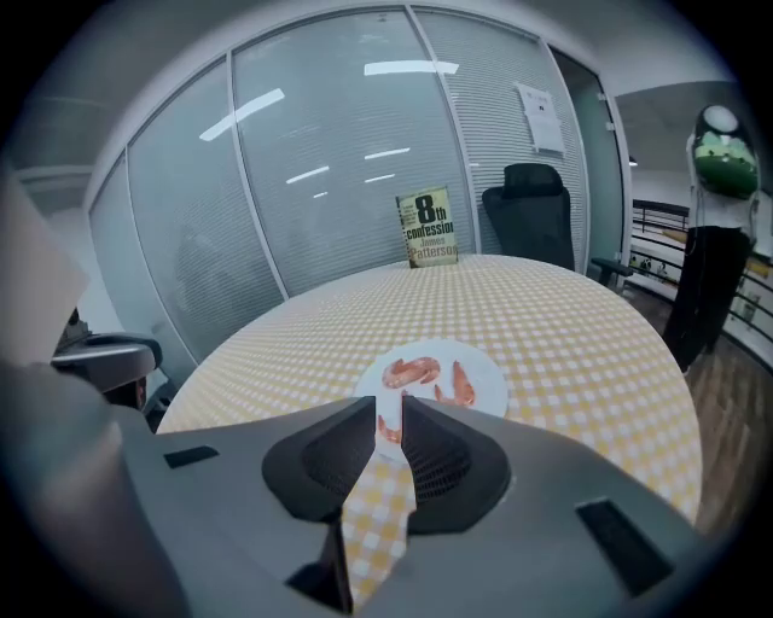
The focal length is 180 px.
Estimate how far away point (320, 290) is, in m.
0.712
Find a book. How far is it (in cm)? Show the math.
Pixel: (426, 227)
Opposite edges: (404, 232), (452, 224)
Size in pixels = sqrt((452 - 404)^2 + (232 - 224)^2) = 49 px
Physical size: about 15.9 cm
Distance = focal length * physical size / size in pixels = 180 * 15.9 / 49 = 58.4 cm
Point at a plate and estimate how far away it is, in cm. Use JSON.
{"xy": [487, 389], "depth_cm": 15.4}
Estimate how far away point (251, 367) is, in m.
0.301
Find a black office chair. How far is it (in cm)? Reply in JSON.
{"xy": [528, 208], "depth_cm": 72.5}
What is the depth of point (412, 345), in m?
0.239
